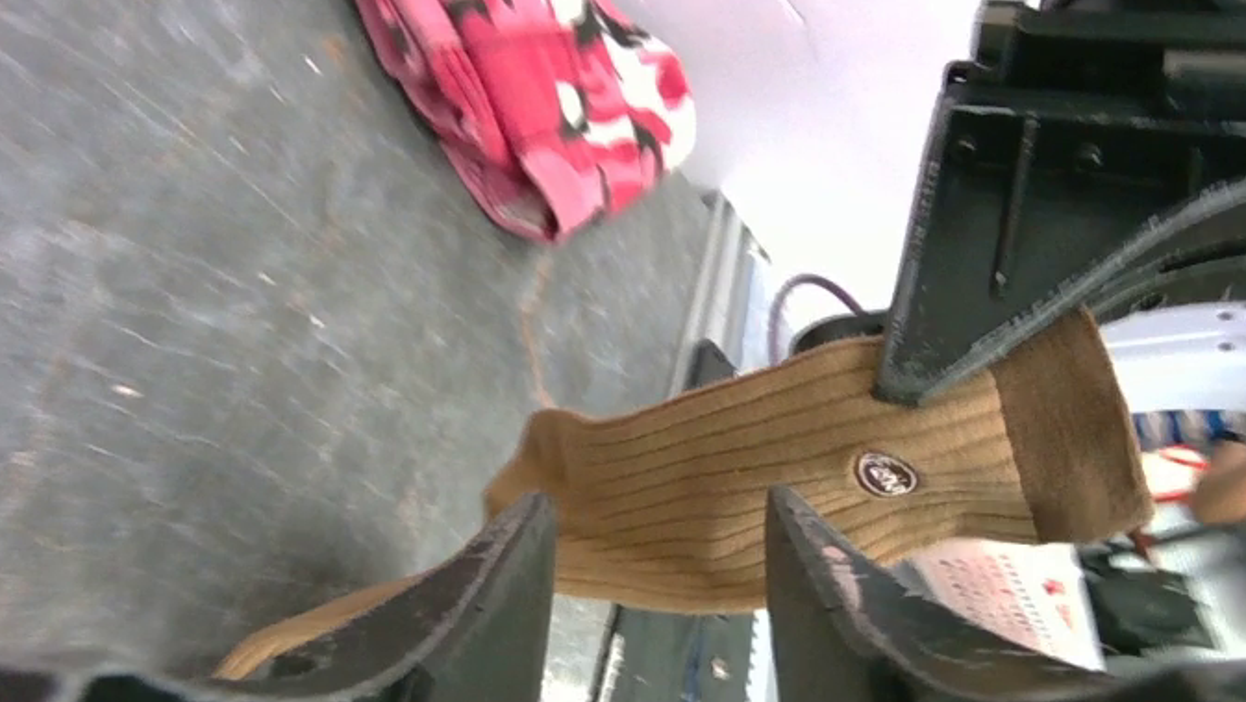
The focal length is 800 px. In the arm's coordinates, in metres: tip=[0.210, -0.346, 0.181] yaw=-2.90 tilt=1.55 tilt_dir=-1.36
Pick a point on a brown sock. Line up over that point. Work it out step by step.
Brown sock: pixel (1017, 454)
Going straight down, the gripper lands at: (217, 695)
Error right in the picture ≈ 0.073 m
Error up in the picture ≈ 0.027 m
Picture right, in the arm's axes = (cos(yaw), sin(yaw)) = (cos(-2.90), sin(-2.90)) = (-0.971, -0.239)
Picture up, in the arm's axes = (-sin(yaw), cos(yaw)) = (0.239, -0.971)
Move = error right × picture right + error up × picture up = 0.073 × (-0.971, -0.239) + 0.027 × (0.239, -0.971) = (-0.064, -0.044) m
Goal = tip + move = (0.210, -0.346) + (-0.064, -0.044) = (0.146, -0.390) m
Distance to move = √((-0.064)² + (-0.044)²) = 0.078 m
Lined up before the move (within 0.02 m)? 0.078 ≥ 0.02, so no
